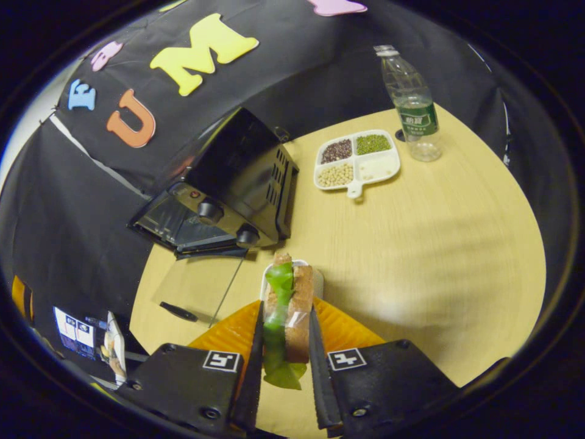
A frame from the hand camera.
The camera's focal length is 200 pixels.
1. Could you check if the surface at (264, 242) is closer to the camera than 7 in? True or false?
false
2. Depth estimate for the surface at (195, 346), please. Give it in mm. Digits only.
68
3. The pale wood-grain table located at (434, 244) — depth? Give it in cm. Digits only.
18.7
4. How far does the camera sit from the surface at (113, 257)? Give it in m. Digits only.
0.832
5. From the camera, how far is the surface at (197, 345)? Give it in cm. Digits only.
6.9
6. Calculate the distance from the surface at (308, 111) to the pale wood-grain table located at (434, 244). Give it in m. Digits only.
0.520
